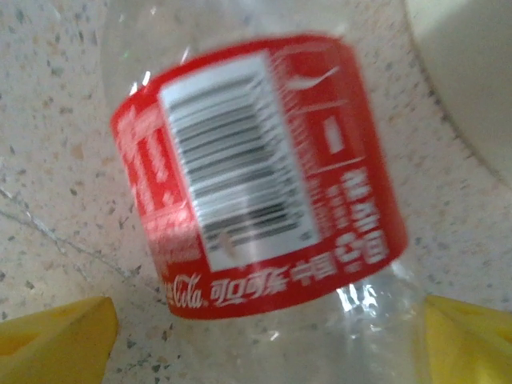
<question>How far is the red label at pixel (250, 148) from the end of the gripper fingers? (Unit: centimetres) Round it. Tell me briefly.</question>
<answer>roughly 6 cm</answer>
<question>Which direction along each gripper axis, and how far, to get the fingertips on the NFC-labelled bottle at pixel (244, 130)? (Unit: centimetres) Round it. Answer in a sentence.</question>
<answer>The NFC-labelled bottle is 0 cm to the left, 6 cm up and 2 cm back.</answer>
